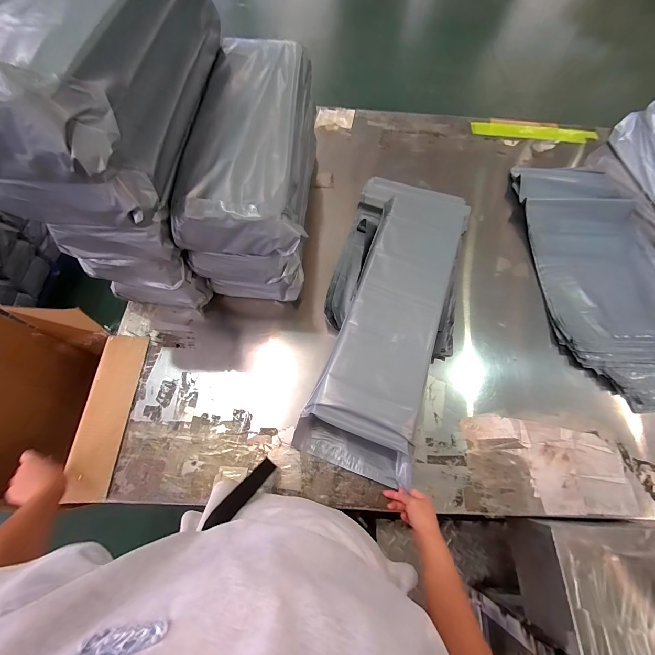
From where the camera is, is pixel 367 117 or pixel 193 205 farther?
pixel 367 117

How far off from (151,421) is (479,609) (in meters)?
0.99

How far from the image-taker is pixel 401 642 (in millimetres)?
237

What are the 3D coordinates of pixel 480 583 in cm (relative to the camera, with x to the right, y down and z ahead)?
(42.7, 71.5, 81.3)

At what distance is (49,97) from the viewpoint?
0.31 meters

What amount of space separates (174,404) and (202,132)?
0.61 metres

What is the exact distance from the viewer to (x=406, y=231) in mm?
787

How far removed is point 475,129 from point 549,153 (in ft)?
1.00

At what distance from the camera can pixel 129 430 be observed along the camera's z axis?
66.5 centimetres

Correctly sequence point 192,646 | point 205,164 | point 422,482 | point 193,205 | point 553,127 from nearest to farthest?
point 192,646 < point 193,205 < point 205,164 < point 422,482 < point 553,127

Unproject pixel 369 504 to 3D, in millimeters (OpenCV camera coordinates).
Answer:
(92, 387, 638)

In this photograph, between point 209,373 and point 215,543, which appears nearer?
point 215,543

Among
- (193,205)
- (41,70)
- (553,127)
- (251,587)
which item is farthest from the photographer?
(553,127)

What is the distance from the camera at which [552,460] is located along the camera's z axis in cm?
68.8

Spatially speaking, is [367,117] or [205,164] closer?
[205,164]

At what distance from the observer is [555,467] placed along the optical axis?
2.238 feet

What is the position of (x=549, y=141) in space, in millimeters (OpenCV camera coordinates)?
(884, -741, 1158)

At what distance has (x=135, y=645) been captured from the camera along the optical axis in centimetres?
19.4

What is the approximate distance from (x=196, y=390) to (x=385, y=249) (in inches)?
23.69

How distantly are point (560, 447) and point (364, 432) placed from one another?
50.1 centimetres

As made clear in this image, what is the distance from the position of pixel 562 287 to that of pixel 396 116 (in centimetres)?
94.4

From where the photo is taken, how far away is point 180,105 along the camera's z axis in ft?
1.89

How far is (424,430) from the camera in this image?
69.9 centimetres
